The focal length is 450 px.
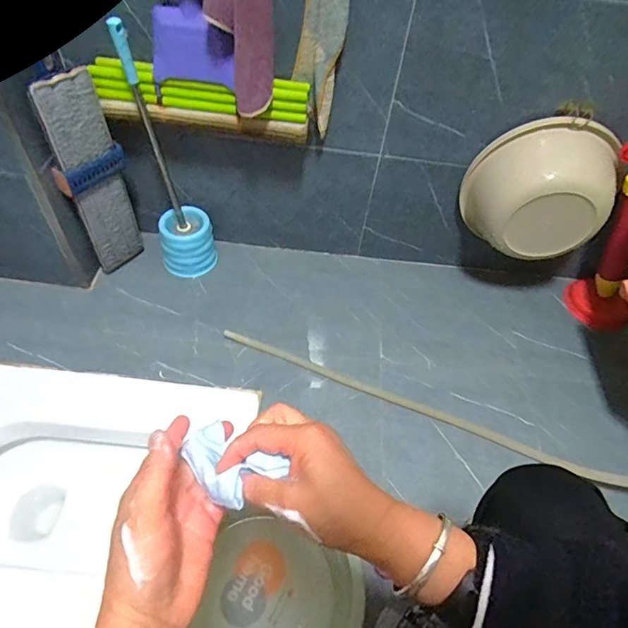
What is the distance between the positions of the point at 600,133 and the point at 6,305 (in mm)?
1180

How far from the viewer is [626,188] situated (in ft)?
2.67

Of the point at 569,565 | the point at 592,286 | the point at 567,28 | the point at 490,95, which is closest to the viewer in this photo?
the point at 569,565

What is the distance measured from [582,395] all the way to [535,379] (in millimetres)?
96

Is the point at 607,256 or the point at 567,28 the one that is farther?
the point at 607,256

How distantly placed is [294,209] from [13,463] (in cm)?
77.7

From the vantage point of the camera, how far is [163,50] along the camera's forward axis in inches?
28.08

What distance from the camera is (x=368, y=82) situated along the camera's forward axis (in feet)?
2.52

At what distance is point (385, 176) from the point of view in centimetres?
92.9

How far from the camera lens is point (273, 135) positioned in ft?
2.62

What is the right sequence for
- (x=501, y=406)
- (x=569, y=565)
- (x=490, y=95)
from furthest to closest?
(x=501, y=406) > (x=490, y=95) > (x=569, y=565)

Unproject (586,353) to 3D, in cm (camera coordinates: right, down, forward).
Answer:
(59.4, 8.7, 97.1)

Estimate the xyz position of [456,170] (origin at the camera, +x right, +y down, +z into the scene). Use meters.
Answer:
(0.286, -0.289, 0.897)

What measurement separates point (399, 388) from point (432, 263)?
14.16 inches

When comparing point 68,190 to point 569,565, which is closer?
point 569,565

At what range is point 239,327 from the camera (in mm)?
945

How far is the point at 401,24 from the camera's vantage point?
0.70 metres

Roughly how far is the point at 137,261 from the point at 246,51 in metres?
0.56

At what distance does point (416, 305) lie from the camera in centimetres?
102.0

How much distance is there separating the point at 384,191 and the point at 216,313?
0.45 m

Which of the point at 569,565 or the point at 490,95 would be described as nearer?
the point at 569,565

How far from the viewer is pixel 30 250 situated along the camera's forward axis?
0.91m

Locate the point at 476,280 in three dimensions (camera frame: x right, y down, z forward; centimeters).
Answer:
(39.7, -8.2, 108.9)
